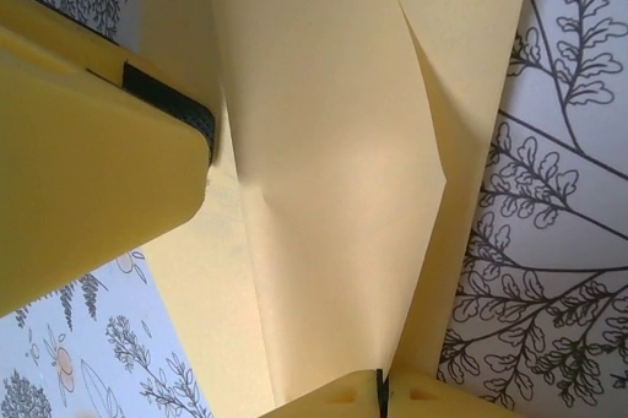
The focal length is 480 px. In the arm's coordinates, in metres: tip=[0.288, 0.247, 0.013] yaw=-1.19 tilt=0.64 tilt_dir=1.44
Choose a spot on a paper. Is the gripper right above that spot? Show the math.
Paper: pixel (337, 163)
Going straight down, the gripper lands at: (390, 387)
Error right in the picture ≈ -0.008 m
Error up in the picture ≈ 0.045 m
Picture right, in the arm's axes = (cos(yaw), sin(yaw)) = (cos(-1.19), sin(-1.19)) = (0.372, -0.928)
Picture up, in the arm's axes = (-sin(yaw), cos(yaw)) = (0.928, 0.372)
Move = error right × picture right + error up × picture up = -0.008 × (0.372, -0.928) + 0.045 × (0.928, 0.372) = (0.039, 0.024) m
Target = tip + move = (0.288, 0.247) + (0.039, 0.024) = (0.327, 0.271) m
Length of the move = √(0.039² + 0.024²) = 0.046 m
Lined up (within 0.02 m)? 0.046 ≥ 0.02, so no
